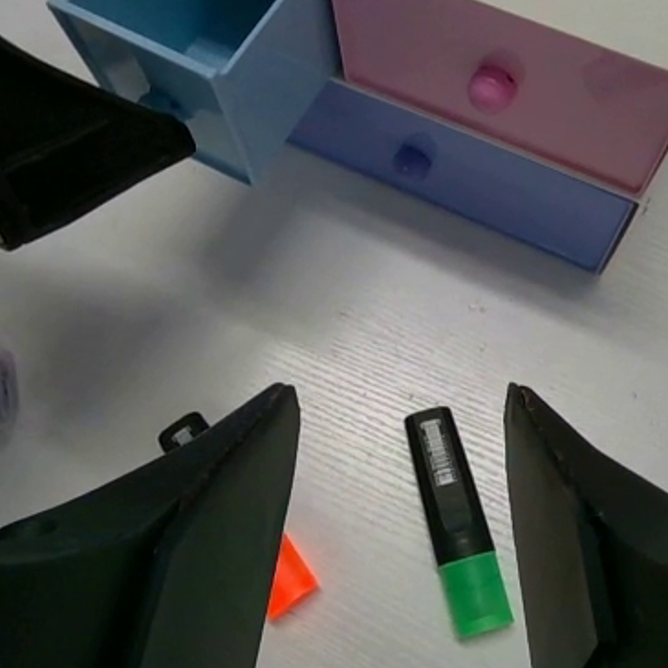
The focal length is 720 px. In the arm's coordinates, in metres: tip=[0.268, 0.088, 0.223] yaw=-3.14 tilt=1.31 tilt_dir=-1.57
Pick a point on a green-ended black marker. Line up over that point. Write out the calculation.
Green-ended black marker: at (460, 537)
Going straight down, the gripper lands at: (415, 540)
Error right in the image: about 0.021 m
Error up in the image: about 0.000 m
Image right, in the arm's axes = (cos(yaw), sin(yaw)) = (cos(-3.14), sin(-3.14)) = (-1.000, -0.002)
Image up, in the arm's axes = (-sin(yaw), cos(yaw)) = (0.002, -1.000)
Move = error right * image right + error up * image up = 0.021 * (-1.000, -0.002) + 0.000 * (0.002, -1.000) = (-0.021, 0.000) m
Goal = tip + move = (0.268, 0.088) + (-0.021, 0.000) = (0.247, 0.088) m
Distance to move = sqrt((-0.021)^2 + 0.000^2) = 0.021 m
Already lined up (within 0.02 m)? 0.021 >= 0.02, so no
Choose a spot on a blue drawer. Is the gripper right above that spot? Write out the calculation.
Blue drawer: at (200, 21)
Going straight down, the gripper lands at: (415, 540)
Error right in the image: about -0.103 m
Error up in the image: about 0.219 m
Image right, in the arm's axes = (cos(yaw), sin(yaw)) = (cos(-3.14), sin(-3.14)) = (-1.000, -0.002)
Image up, in the arm's axes = (-sin(yaw), cos(yaw)) = (0.002, -1.000)
Move = error right * image right + error up * image up = -0.103 * (-1.000, -0.002) + 0.219 * (0.002, -1.000) = (0.103, -0.219) m
Goal = tip + move = (0.268, 0.088) + (0.103, -0.219) = (0.371, -0.131) m
Distance to move = sqrt(0.103^2 + (-0.219)^2) = 0.242 m
Lined up (within 0.02 m)? 0.242 >= 0.02, so no
